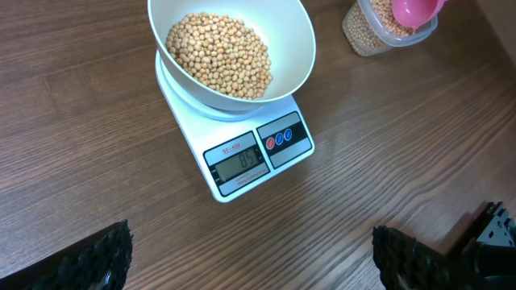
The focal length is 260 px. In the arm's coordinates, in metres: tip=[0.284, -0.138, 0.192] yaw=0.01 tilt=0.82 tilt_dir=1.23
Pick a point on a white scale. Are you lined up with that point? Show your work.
White scale: at (247, 144)
Spot straight below the gripper: (190, 229)
Error right in the image: about 0.056 m
Error up in the image: about 0.096 m
Image right, in the arm's axes = (cos(yaw), sin(yaw)) = (cos(0.01), sin(0.01)) = (1.000, 0.010)
Image up, in the arm's axes = (-sin(yaw), cos(yaw)) = (-0.010, 1.000)
Move = error right * image right + error up * image up = 0.056 * (1.000, 0.010) + 0.096 * (-0.010, 1.000) = (0.055, 0.097) m
Goal = tip + move = (0.284, -0.138) + (0.055, 0.097) = (0.339, -0.041) m
Distance to move = sqrt(0.055^2 + 0.097^2) = 0.112 m
Lined up (within 0.02 m)? 0.112 >= 0.02, so no
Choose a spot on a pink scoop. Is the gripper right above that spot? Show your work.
Pink scoop: at (411, 17)
Spot straight below the gripper: (190, 229)
Error right in the image: about 0.284 m
Error up in the image: about 0.299 m
Image right, in the arm's axes = (cos(yaw), sin(yaw)) = (cos(0.01), sin(0.01)) = (1.000, 0.010)
Image up, in the arm's axes = (-sin(yaw), cos(yaw)) = (-0.010, 1.000)
Move = error right * image right + error up * image up = 0.284 * (1.000, 0.010) + 0.299 * (-0.010, 1.000) = (0.281, 0.302) m
Goal = tip + move = (0.284, -0.138) + (0.281, 0.302) = (0.565, 0.164) m
Distance to move = sqrt(0.281^2 + 0.302^2) = 0.413 m
Lined up (within 0.02 m)? 0.413 >= 0.02, so no
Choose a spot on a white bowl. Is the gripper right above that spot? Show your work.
White bowl: at (278, 19)
Spot straight below the gripper: (190, 229)
Error right in the image: about 0.073 m
Error up in the image: about 0.237 m
Image right, in the arm's axes = (cos(yaw), sin(yaw)) = (cos(0.01), sin(0.01)) = (1.000, 0.010)
Image up, in the arm's axes = (-sin(yaw), cos(yaw)) = (-0.010, 1.000)
Move = error right * image right + error up * image up = 0.073 * (1.000, 0.010) + 0.237 * (-0.010, 1.000) = (0.071, 0.238) m
Goal = tip + move = (0.284, -0.138) + (0.071, 0.238) = (0.355, 0.100) m
Distance to move = sqrt(0.071^2 + 0.238^2) = 0.248 m
Lined up (within 0.02 m)? 0.248 >= 0.02, so no
